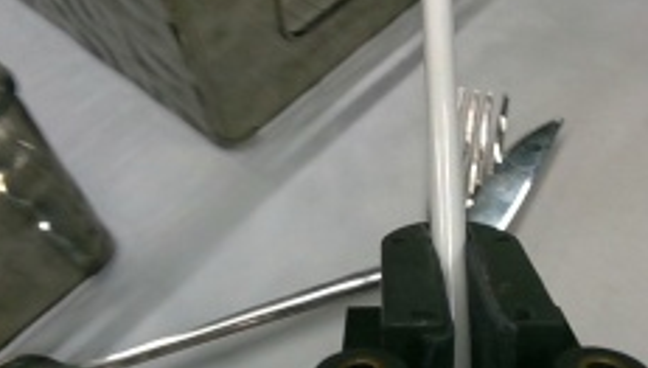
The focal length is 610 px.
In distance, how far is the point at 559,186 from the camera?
8.53 inches

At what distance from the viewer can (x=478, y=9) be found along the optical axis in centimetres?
27.6

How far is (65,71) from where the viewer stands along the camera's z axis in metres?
0.27

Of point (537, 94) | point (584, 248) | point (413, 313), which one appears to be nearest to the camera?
point (413, 313)

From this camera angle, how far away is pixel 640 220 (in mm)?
205

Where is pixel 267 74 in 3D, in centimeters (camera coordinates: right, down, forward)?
(-1.9, -3.9, 22.7)

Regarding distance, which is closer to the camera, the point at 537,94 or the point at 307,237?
the point at 307,237

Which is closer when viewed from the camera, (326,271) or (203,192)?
(326,271)

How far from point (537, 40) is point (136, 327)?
19.8 cm

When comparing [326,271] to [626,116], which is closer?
[326,271]

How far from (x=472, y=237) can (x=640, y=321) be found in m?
0.12

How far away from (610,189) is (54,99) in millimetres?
222

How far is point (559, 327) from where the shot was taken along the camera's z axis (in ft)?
0.24

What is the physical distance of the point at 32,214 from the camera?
0.18m

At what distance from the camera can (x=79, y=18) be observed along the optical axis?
0.839ft

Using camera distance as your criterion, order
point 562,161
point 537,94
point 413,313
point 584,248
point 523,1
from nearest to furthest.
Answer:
point 413,313
point 584,248
point 562,161
point 537,94
point 523,1

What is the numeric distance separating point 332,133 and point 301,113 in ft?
0.05

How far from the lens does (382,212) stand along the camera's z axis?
21.7cm

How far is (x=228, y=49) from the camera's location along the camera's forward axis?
8.09 inches

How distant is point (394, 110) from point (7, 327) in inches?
6.02

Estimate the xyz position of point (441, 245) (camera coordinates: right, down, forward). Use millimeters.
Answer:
(20, 10, 101)

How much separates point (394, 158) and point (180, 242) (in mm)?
83

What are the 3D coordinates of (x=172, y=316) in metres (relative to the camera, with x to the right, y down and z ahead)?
(-0.048, 0.043, 0.201)
